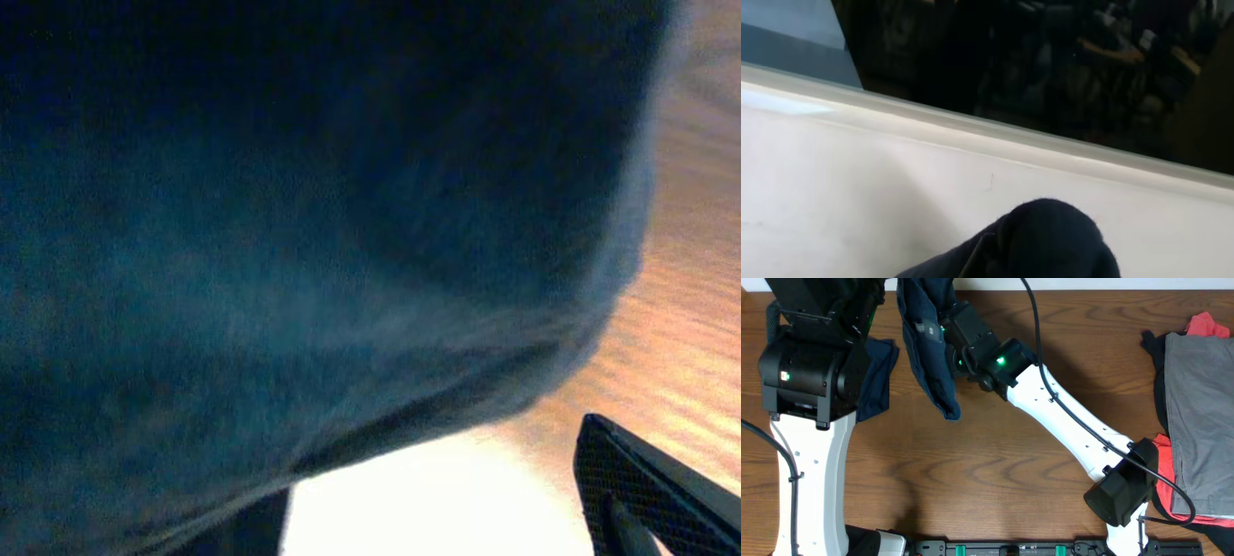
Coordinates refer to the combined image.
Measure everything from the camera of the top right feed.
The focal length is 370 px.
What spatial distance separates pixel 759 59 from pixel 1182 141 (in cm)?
61.1

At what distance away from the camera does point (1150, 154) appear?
564 mm

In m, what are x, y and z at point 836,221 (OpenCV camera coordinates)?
(-0.222, 0.122, 0.563)

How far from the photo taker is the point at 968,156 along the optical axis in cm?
49.7

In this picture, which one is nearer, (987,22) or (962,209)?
(987,22)

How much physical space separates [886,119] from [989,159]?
0.472 feet

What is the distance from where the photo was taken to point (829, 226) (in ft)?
1.866

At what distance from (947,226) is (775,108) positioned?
28.4 centimetres

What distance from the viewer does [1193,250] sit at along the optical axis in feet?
2.041

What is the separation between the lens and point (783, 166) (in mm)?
505

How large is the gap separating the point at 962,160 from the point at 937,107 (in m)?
0.084

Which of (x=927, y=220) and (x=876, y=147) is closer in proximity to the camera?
(x=876, y=147)

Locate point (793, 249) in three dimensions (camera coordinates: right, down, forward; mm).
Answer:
(-302, 172, 596)

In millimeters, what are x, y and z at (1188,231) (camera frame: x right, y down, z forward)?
(340, 157, 594)

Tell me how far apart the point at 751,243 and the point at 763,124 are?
0.752ft

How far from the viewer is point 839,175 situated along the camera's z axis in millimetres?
514

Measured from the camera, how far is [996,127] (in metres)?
0.512

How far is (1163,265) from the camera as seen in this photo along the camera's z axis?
0.641 meters

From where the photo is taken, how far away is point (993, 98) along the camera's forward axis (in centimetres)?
50.9

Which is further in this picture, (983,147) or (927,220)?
(927,220)

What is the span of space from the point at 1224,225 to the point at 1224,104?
0.218 metres
